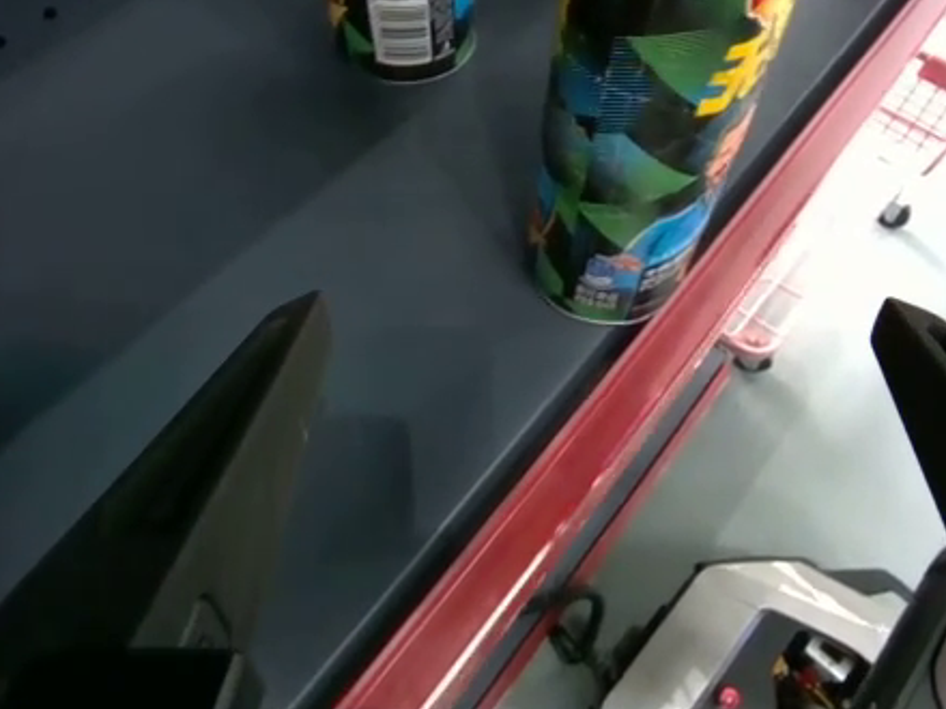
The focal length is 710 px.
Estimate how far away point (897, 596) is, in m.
1.010
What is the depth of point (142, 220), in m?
0.289
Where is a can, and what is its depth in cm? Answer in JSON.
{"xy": [671, 16], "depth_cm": 16.1}
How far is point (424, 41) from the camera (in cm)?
30.9
